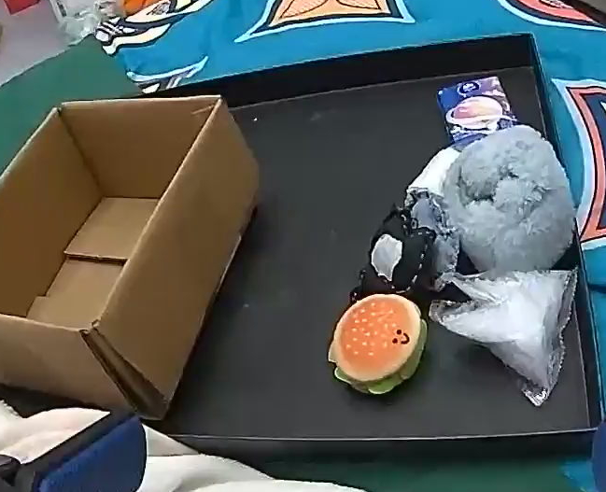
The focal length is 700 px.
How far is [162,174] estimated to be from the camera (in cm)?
49.0

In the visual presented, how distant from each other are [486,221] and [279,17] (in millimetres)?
406

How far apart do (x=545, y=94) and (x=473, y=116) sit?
53 millimetres

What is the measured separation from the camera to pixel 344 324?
371 mm

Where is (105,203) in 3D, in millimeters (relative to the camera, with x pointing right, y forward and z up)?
(-154, 524, 33)

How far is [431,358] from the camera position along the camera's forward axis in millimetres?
373

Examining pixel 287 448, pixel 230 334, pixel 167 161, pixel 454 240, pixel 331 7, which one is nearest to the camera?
pixel 287 448

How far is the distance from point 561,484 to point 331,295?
17.8cm

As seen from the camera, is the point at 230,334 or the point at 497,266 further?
the point at 230,334

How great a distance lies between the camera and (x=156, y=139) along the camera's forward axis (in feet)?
1.542

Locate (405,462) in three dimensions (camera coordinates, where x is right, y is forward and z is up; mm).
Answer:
(50, 330, -107)

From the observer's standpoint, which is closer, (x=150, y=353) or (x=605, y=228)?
(x=150, y=353)

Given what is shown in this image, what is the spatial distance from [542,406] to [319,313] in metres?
0.144

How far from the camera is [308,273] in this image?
1.434 feet

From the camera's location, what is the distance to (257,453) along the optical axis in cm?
34.0

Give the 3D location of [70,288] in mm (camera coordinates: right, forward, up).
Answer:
(-165, 472, -29)

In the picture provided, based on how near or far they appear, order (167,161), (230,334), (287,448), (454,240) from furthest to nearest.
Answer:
(167,161)
(230,334)
(454,240)
(287,448)

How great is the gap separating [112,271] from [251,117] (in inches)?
7.05

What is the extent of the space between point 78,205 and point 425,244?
0.272 m

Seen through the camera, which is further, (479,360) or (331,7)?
(331,7)

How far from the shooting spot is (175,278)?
1.245 feet

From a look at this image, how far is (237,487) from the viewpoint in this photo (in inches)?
12.91

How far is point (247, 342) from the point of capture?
41.4 centimetres
